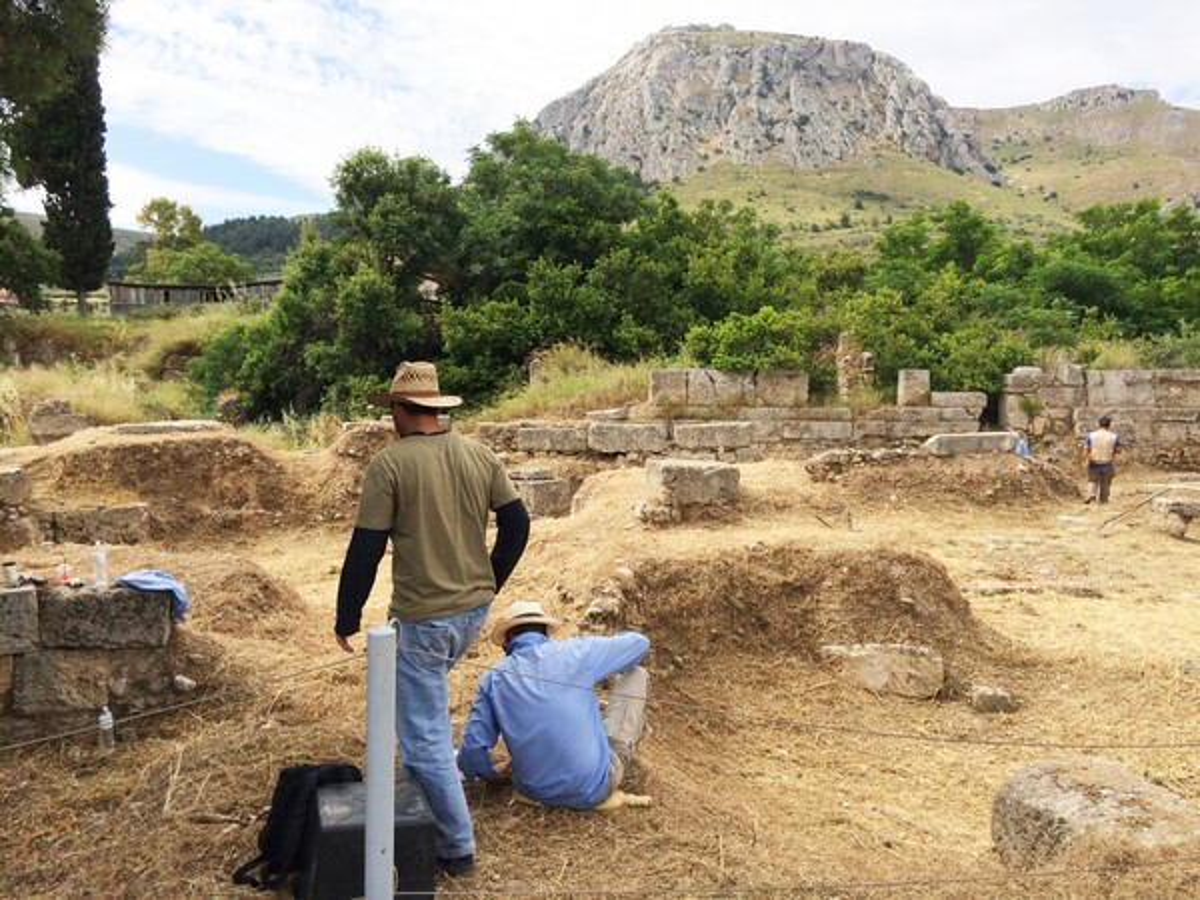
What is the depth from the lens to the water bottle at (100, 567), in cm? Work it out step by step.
Edge pixels: (98, 540), (100, 588)
Real size across the view ≈ 24.5 cm
Size in the image = sqrt((100 - 98)^2 + (588 - 540)^2) = 48 px
Focal length ≈ 950 px
Depth = focal length * real size / size in the image = 950 * 24.5 / 48 = 484.9 cm
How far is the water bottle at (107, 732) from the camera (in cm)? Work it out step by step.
Edge pixels: (106, 706), (106, 753)
Real size across the view ≈ 22.2 cm
Size in the image = 753 - 706 = 47 px
Depth = focal length * real size / size in the image = 950 * 22.2 / 47 = 448.7 cm
